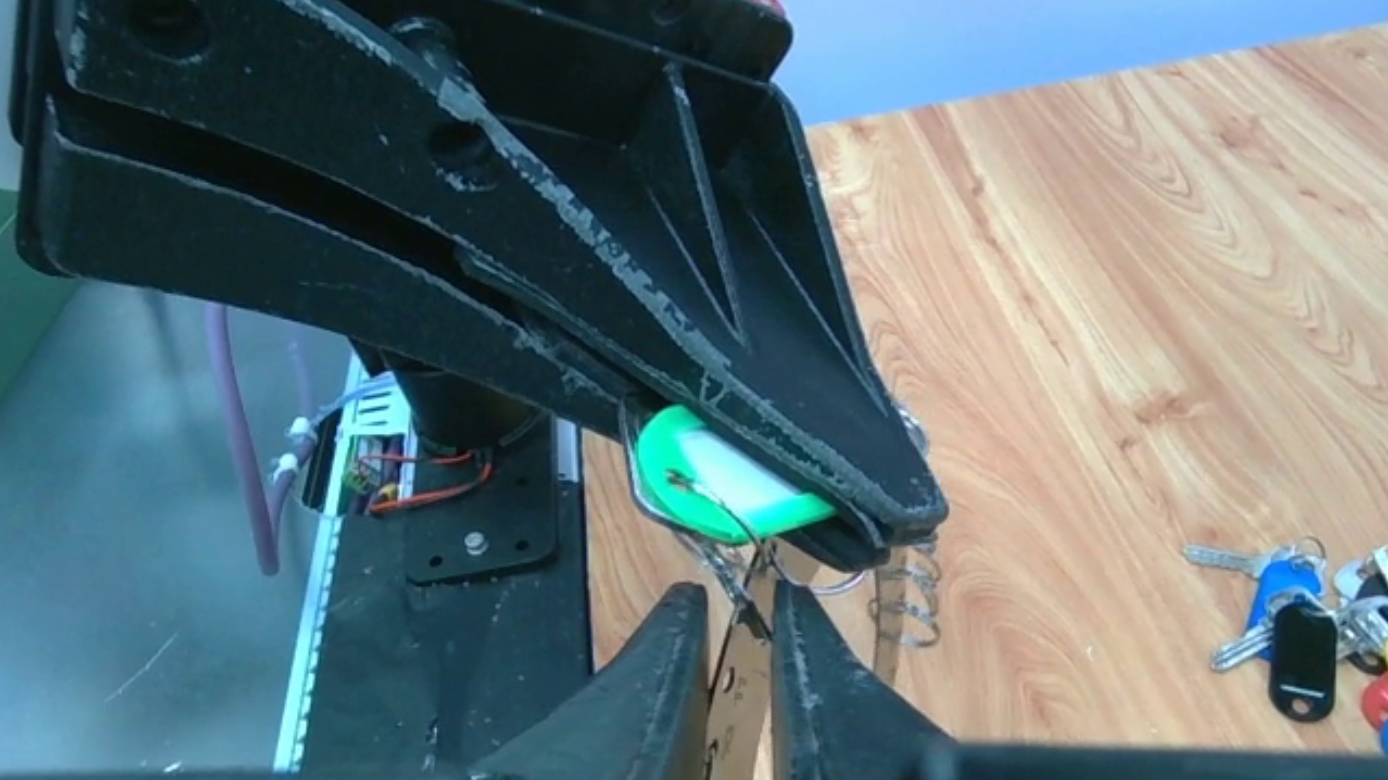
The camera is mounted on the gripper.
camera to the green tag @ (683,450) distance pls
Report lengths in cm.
12.4cm
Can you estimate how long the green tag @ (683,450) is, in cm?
2.3cm
